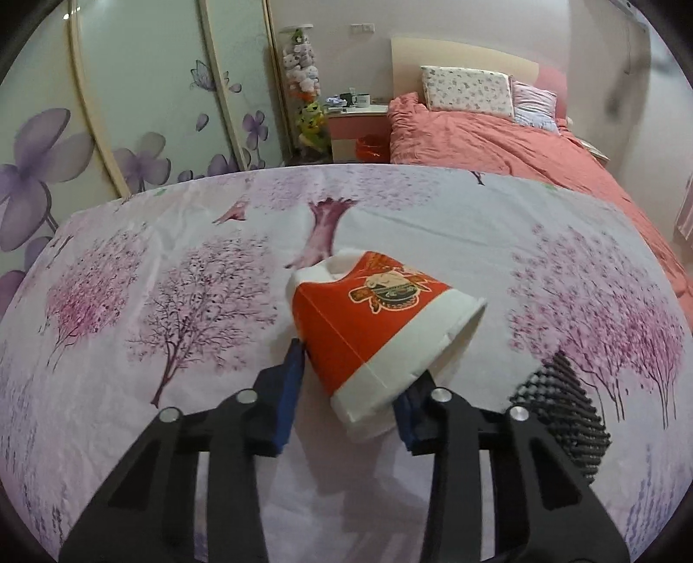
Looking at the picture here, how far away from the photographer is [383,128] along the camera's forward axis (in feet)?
5.091

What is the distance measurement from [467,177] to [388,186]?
3.75 inches

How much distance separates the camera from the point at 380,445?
0.105 meters

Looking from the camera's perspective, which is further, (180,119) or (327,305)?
(180,119)

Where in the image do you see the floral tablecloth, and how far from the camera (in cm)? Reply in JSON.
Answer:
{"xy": [173, 269], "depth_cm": 19.7}

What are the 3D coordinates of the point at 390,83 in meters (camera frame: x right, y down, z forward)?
(0.340, -1.494, 1.576)

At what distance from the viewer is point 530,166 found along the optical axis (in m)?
0.886

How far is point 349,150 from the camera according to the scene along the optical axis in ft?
5.685

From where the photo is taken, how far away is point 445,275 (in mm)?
169

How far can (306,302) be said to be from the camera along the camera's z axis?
4.64 inches

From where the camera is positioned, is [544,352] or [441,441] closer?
[441,441]

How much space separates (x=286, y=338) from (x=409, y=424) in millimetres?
96

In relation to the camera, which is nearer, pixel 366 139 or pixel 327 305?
pixel 327 305

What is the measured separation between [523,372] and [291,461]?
0.425 ft

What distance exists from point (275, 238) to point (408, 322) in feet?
0.491

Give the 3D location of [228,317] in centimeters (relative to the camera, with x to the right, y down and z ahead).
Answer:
(-7.5, 2.3, 16.0)

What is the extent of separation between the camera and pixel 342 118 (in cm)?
157.1

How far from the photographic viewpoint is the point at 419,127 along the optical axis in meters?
1.120
